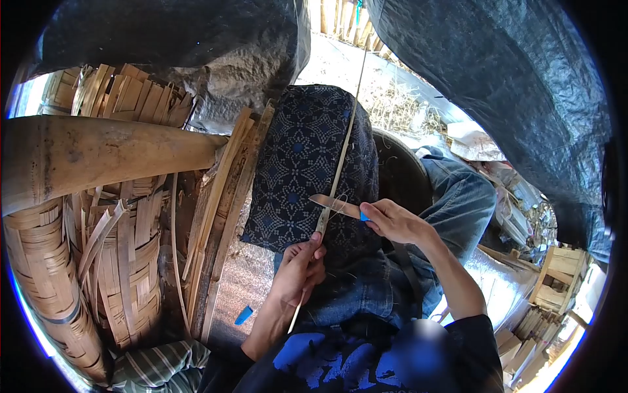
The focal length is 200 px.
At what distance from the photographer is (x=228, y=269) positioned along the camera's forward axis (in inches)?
18.95

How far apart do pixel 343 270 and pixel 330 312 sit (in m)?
0.076

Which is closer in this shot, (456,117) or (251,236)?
(251,236)

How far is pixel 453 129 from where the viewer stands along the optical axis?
91.4 centimetres

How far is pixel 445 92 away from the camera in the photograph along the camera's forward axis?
0.486 metres

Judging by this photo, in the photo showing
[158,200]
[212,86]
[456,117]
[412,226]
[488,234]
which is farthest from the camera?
[488,234]

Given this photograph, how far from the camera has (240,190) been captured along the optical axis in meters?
0.441

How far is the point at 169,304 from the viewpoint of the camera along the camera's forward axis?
1.700ft

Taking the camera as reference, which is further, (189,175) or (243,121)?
(189,175)

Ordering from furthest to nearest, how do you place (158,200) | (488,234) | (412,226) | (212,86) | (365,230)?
(488,234)
(212,86)
(158,200)
(365,230)
(412,226)

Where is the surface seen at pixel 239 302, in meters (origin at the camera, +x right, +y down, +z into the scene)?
(-0.208, 0.333, 0.495)

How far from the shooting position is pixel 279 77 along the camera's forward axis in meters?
0.484

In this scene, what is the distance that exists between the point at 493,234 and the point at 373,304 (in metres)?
1.484

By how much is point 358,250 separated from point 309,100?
288 mm

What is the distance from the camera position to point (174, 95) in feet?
0.965

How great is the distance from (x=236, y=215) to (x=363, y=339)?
0.376 meters

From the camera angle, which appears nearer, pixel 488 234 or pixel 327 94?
pixel 327 94

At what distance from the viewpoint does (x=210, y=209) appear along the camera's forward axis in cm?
44.2

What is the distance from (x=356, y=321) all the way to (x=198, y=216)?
45.1 centimetres

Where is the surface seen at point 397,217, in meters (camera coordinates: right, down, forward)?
(0.139, 0.047, 0.297)

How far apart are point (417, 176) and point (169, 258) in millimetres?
878

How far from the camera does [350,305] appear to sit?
0.264 m

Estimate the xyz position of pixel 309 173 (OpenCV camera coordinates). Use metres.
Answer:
(-0.001, -0.023, 0.320)
